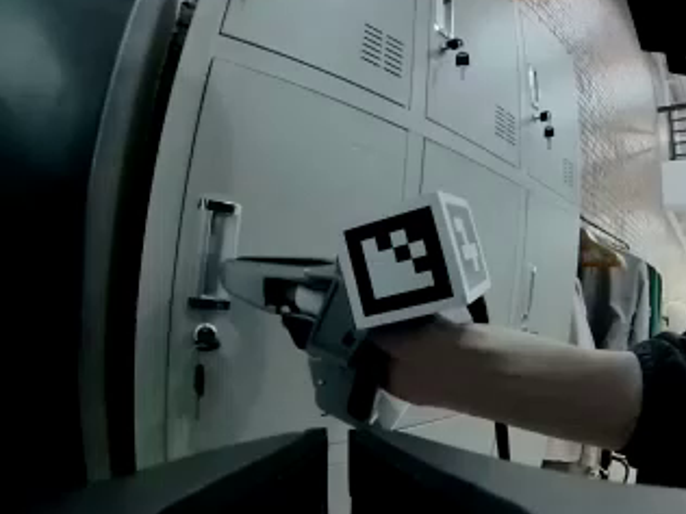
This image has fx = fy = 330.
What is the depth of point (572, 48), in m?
1.661
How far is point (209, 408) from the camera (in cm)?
31.4
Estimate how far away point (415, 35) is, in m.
0.418
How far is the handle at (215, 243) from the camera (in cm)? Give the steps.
True size ≈ 10.9 cm
Endpoints: (210, 308), (220, 198)
Size in the image = √((220 - 210)² + (308 - 198)²) = 110 px
Depth = focal length · true size / size in the image = 330 · 10.9 / 110 = 32.7 cm
